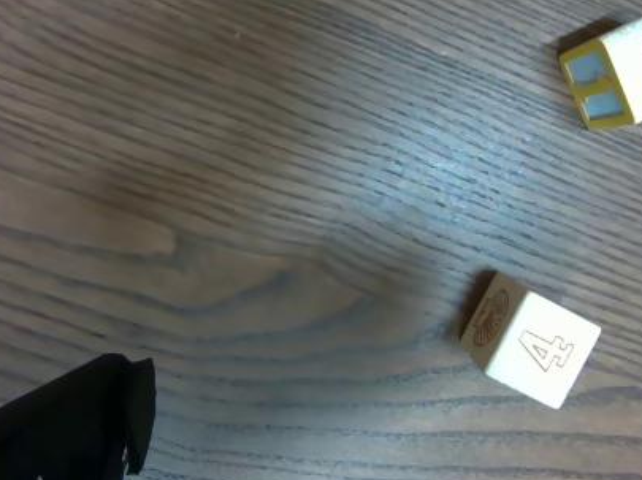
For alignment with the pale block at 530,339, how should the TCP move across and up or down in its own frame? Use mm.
Right: 45 mm / down: 38 mm.
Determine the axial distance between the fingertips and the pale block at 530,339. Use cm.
5.7 cm.
